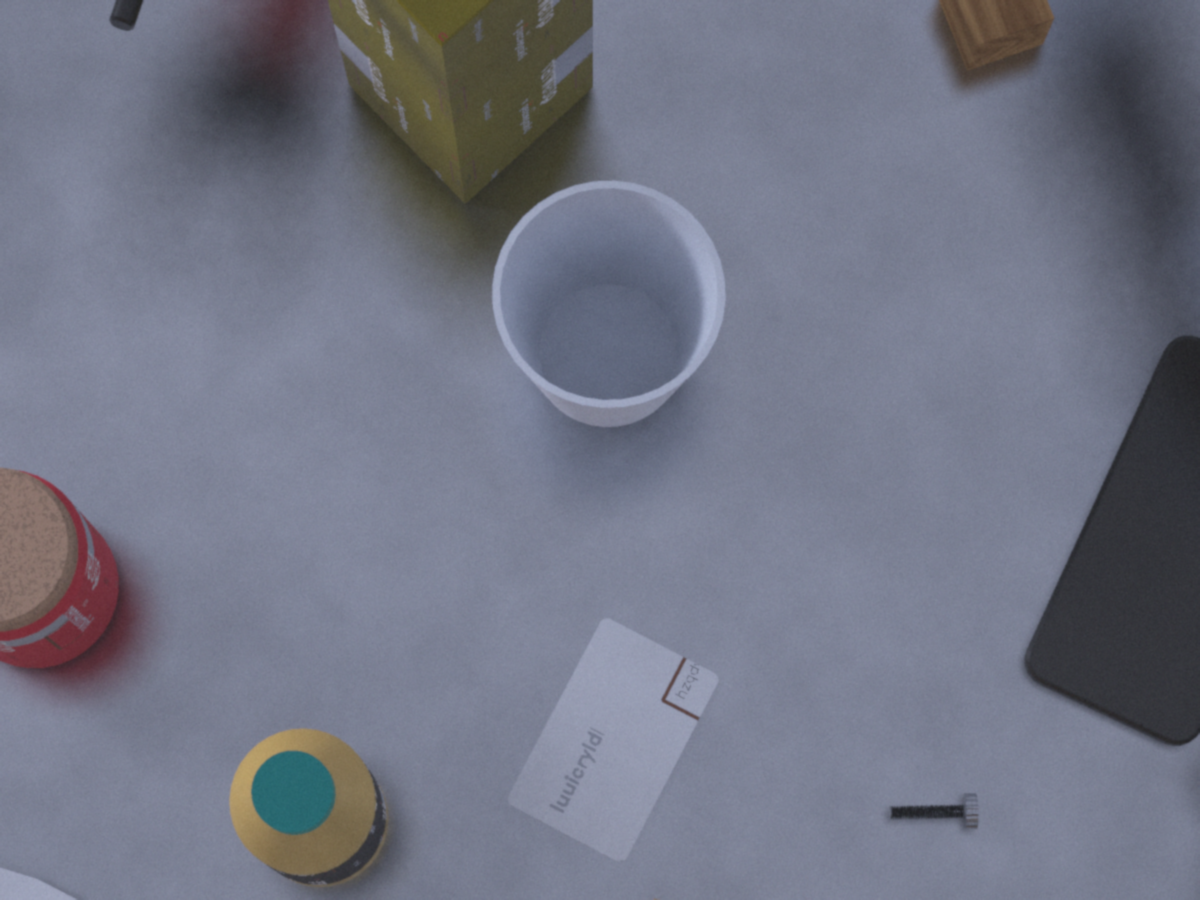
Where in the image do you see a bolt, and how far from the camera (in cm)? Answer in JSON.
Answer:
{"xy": [941, 811], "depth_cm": 132.5}

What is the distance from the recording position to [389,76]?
1300 millimetres

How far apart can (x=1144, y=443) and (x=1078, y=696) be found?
4.27 inches

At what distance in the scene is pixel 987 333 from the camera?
137.2 cm

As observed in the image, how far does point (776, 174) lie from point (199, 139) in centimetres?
24.3

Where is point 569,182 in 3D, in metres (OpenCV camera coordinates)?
(-0.013, -0.112, 1.384)

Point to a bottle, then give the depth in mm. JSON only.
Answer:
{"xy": [309, 807], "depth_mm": 1205}

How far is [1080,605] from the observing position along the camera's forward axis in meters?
1.342

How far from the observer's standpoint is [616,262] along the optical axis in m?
1.348

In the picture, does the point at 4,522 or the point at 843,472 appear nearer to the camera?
the point at 4,522

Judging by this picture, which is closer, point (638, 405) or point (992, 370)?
point (638, 405)

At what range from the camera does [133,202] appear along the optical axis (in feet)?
4.535

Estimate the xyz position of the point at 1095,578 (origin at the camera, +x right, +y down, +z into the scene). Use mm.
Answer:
(202, 52, 1344)

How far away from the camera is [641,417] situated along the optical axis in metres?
1.352

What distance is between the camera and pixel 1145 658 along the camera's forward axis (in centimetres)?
133.8

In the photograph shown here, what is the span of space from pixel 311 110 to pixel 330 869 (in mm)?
333

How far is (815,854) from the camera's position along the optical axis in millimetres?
1331

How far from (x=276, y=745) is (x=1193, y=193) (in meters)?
0.454
